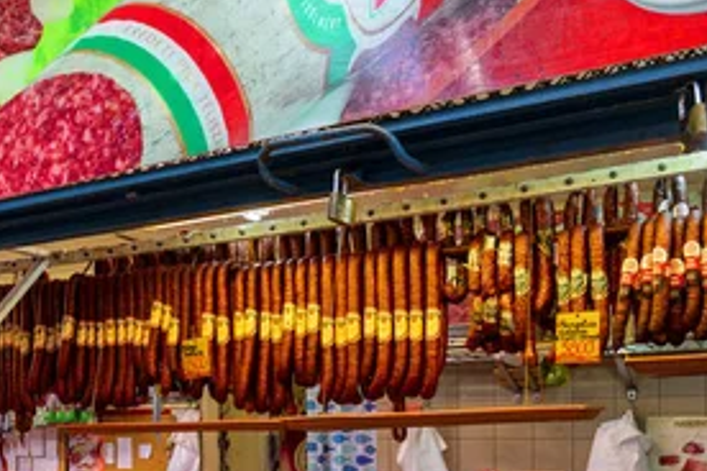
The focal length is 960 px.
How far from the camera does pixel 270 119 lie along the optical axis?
2183mm

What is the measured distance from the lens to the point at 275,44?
220 centimetres

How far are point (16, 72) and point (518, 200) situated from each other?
144 cm

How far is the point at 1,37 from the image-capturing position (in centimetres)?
274

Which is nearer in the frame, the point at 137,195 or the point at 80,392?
the point at 137,195

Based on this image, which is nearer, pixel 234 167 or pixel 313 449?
pixel 234 167

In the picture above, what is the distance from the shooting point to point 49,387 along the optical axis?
342cm

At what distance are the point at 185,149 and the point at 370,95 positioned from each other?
1.69ft

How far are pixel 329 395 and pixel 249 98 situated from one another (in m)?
1.08

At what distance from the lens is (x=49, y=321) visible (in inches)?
135

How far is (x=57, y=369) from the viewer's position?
3.38 m

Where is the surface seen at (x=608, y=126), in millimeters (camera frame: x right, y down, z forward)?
(498, -210, 1876)

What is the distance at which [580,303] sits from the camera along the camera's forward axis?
2646 mm

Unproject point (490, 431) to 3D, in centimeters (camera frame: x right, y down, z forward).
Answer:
(123, 176, 843)

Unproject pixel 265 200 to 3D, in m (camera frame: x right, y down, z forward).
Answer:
(-0.22, -0.08, 2.35)

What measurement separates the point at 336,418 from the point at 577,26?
1732 millimetres

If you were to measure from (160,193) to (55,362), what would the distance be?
4.09 feet

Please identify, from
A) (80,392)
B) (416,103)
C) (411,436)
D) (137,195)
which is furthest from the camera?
(411,436)

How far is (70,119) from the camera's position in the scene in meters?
2.54

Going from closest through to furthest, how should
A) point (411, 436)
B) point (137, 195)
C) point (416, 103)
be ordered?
point (416, 103) < point (137, 195) < point (411, 436)

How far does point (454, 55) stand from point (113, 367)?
186 cm

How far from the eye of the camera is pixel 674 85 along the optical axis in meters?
1.72

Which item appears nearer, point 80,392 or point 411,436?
point 80,392
